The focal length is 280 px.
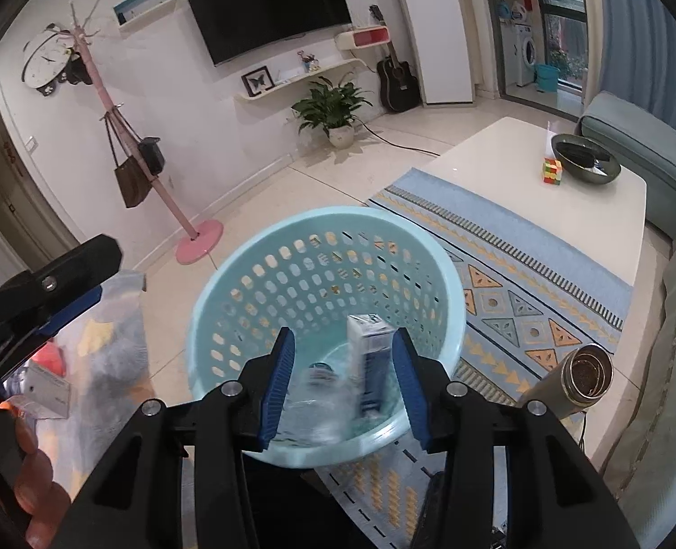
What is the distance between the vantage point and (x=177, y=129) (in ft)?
4.353

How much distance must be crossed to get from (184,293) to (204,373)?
131.3 centimetres

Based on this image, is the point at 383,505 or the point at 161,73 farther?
the point at 161,73

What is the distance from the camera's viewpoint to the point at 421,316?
312 mm

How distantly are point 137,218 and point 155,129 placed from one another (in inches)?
23.00

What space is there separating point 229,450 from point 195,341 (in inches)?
9.02

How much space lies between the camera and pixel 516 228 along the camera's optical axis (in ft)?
1.741

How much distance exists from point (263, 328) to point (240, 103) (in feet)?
5.575

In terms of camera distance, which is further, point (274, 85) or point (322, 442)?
point (274, 85)

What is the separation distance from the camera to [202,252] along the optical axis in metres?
1.480

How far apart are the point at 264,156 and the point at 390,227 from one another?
70.20 inches

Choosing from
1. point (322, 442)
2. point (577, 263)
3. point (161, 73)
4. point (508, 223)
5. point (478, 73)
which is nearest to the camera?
point (322, 442)

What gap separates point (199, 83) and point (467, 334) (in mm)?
1838

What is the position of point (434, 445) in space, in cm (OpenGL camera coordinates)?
(2.6, -4.7, -6.3)

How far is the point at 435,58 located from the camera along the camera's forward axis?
1670mm

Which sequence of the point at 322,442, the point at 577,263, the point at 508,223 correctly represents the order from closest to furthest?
the point at 322,442
the point at 577,263
the point at 508,223

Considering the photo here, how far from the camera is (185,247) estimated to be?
157.2cm

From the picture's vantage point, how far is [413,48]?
1.815 meters

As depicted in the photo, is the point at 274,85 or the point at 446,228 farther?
the point at 274,85

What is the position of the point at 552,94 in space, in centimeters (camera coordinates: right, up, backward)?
(241.7, 204.7, -191.9)

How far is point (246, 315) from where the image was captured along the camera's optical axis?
1.094ft

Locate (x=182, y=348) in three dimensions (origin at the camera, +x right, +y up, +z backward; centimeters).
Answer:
(-72.1, -34.2, -111.3)

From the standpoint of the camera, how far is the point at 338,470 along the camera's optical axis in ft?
1.165
